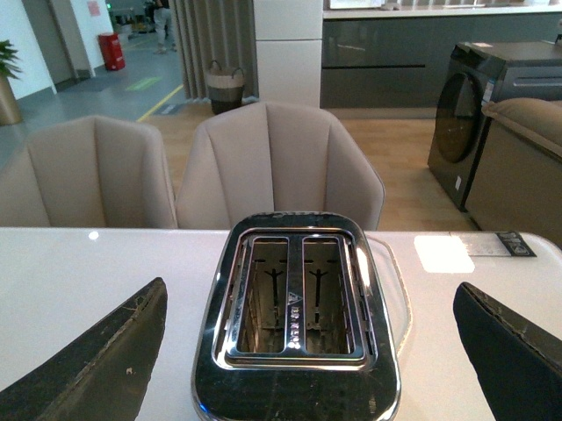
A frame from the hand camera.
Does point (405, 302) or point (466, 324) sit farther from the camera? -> I'd go with point (405, 302).
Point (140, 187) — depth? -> It's 82 cm away.
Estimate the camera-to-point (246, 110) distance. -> Roughly 88 cm.
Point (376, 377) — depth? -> The depth is 25 cm.
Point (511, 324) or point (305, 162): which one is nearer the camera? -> The nearer one is point (511, 324).
